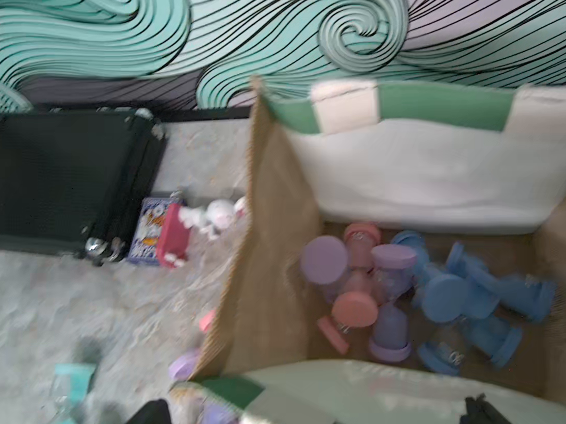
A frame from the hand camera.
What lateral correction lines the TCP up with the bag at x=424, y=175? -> 0.092 m to the right
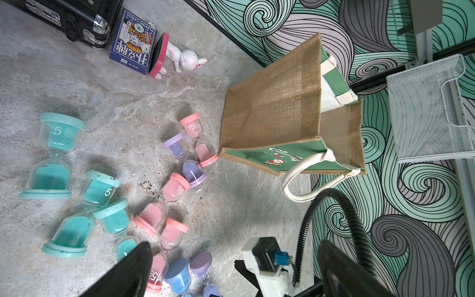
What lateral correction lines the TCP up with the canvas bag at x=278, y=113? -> 0.081 m to the right
